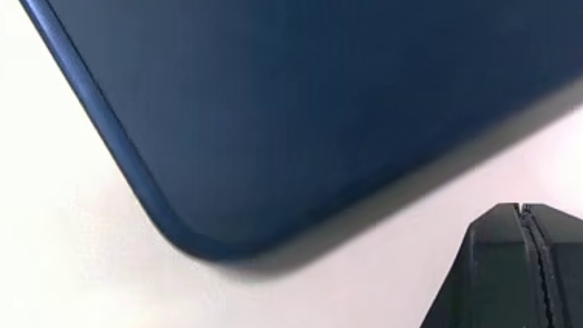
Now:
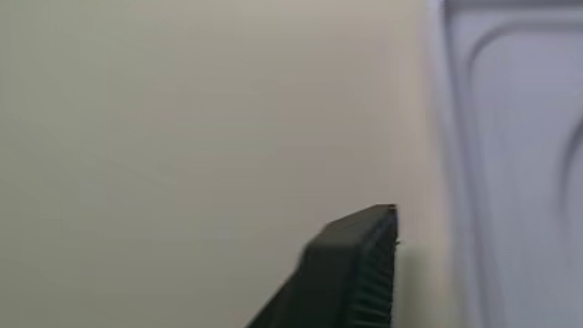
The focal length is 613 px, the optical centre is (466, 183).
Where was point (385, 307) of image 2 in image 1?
on the gripper
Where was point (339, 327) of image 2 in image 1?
on the gripper
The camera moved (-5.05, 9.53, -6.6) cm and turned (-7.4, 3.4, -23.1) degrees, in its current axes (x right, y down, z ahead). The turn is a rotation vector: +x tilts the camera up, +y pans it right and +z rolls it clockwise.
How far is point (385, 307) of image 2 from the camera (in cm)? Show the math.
Same point in image 1: it moves with the camera, so can't triangulate
Estimated depth ≈ 8.5 cm
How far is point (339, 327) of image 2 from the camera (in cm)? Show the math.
Same point in image 1: it moves with the camera, so can't triangulate
Estimated depth ≈ 6.5 cm
